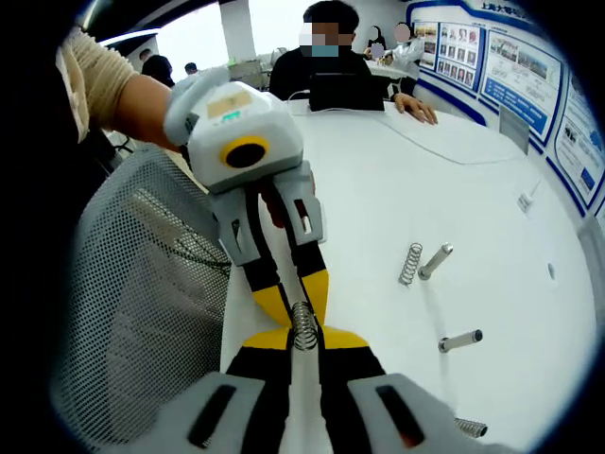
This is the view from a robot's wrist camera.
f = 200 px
### In this picture, how far from the camera is the surface at x=447, y=130 (centimetres)?
About 43.7 cm.

### In this picture, how far from the camera is the surface at x=397, y=271 (centimetres)?
About 20.6 cm.

### In this picture, how far from the camera is the surface at x=165, y=270 (centimetres)?
About 17.9 cm.

### In this picture, how far from the camera is the surface at x=242, y=341 (centimetres)?
About 17.2 cm.

